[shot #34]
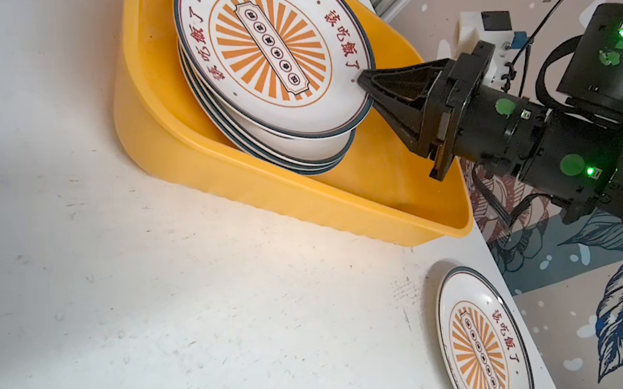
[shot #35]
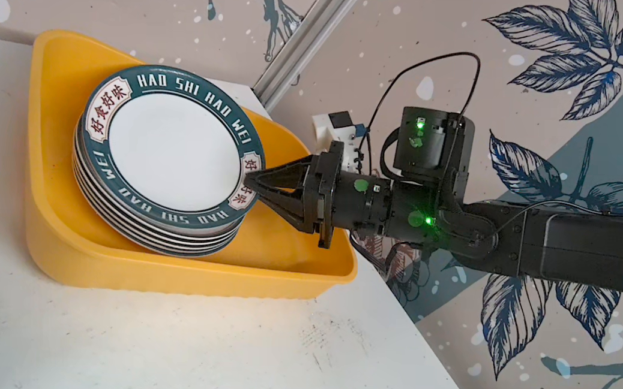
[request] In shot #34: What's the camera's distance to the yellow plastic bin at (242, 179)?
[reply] Roughly 269 mm
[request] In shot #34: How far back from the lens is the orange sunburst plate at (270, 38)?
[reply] Roughly 370 mm
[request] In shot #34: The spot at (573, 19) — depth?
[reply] Roughly 540 mm
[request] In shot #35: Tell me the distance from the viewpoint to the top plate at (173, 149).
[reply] Roughly 428 mm
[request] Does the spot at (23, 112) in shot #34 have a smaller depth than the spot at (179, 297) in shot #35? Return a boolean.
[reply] True
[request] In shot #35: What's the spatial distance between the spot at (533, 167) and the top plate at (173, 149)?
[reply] Roughly 502 mm
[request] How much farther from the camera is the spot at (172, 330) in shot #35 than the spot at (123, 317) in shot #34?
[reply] 129 mm
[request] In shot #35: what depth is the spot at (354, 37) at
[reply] Roughly 735 mm
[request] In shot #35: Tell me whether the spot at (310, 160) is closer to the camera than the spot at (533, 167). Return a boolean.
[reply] True
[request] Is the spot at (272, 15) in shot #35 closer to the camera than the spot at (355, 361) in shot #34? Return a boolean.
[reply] False
